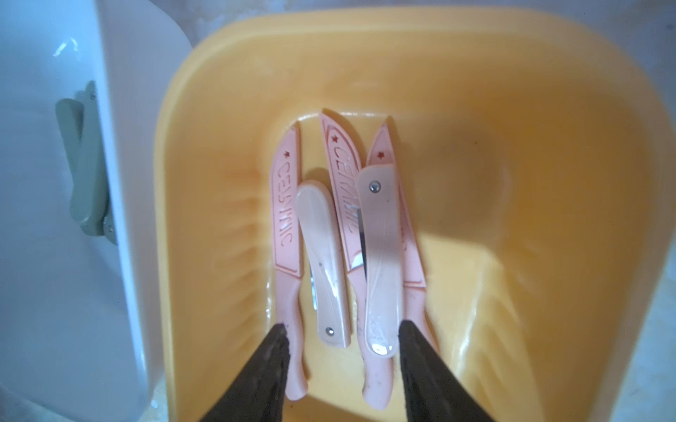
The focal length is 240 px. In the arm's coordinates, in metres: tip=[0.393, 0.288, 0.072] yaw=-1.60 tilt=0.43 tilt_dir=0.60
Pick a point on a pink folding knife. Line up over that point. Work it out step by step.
Pink folding knife: pixel (380, 255)
Where the gripper would land: (362, 285)
Gap right in the picture ~ 0.010 m
Gap up in the picture ~ 0.019 m
Picture right, in the arm's axes = (cos(yaw), sin(yaw)) = (cos(-1.60), sin(-1.60)) = (-0.029, -1.000)
Picture up, in the arm's axes = (-sin(yaw), cos(yaw)) = (1.000, -0.029)
Move = gap right * picture right + gap up * picture up = 0.010 * (-0.029, -1.000) + 0.019 * (1.000, -0.029) = (0.019, -0.011) m
New position = tip + move = (0.393, 0.288) + (0.019, -0.011) = (0.412, 0.277) m
Distance to move = sqrt(0.019**2 + (-0.011)**2) = 0.022 m
Already lined up (within 0.02 m)? 0.022 >= 0.02, so no
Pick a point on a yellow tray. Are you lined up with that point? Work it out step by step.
Yellow tray: pixel (438, 37)
Where the gripper would land: (362, 285)
Gap right in the picture ~ 0.032 m
Gap up in the picture ~ 0.103 m
Picture right, in the arm's axes = (cos(yaw), sin(yaw)) = (cos(-1.60), sin(-1.60)) = (-0.029, -1.000)
Picture up, in the arm's axes = (-sin(yaw), cos(yaw)) = (1.000, -0.029)
Move = gap right * picture right + gap up * picture up = 0.032 * (-0.029, -1.000) + 0.103 * (1.000, -0.029) = (0.102, -0.035) m
New position = tip + move = (0.393, 0.288) + (0.102, -0.035) = (0.495, 0.253) m
Distance to move = sqrt(0.102**2 + (-0.035)**2) = 0.108 m
Lined up (within 0.02 m)? 0.108 >= 0.02, so no
